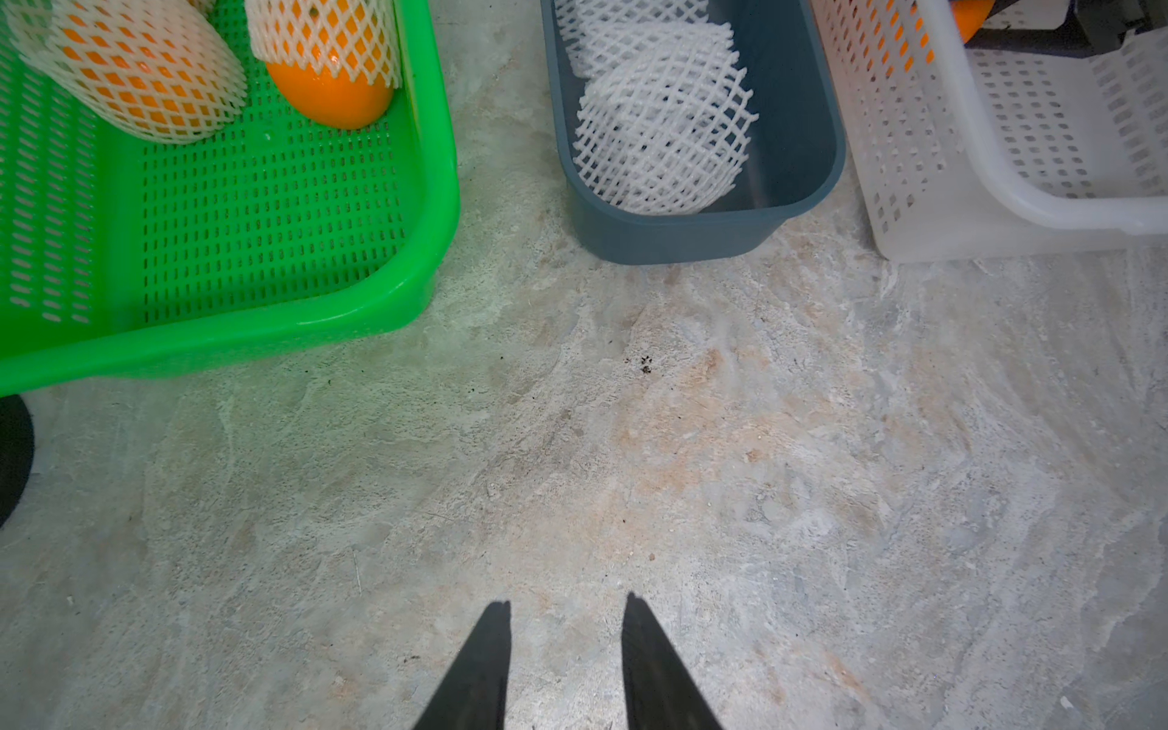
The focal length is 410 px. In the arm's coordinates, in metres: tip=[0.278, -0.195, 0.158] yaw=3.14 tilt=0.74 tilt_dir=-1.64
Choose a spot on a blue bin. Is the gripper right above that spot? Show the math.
Blue bin: pixel (814, 159)
Spot straight below the gripper: (556, 543)
Error right in the image ~ 0.151 m
Error up in the image ~ 0.205 m
Image right, in the arm's axes = (cos(yaw), sin(yaw)) = (cos(3.14), sin(3.14)) = (-1.000, 0.002)
Image up, in the arm's axes = (-sin(yaw), cos(yaw)) = (-0.002, -1.000)
Move = error right * image right + error up * image up = 0.151 * (-1.000, 0.002) + 0.205 * (-0.002, -1.000) = (-0.151, -0.205) m
Target = tip + move = (0.278, -0.195) + (-0.151, -0.205) = (0.127, -0.400) m
Distance to move = sqrt((-0.151)**2 + (-0.205)**2) = 0.255 m
Lined up (within 0.02 m)? 0.255 >= 0.02, so no
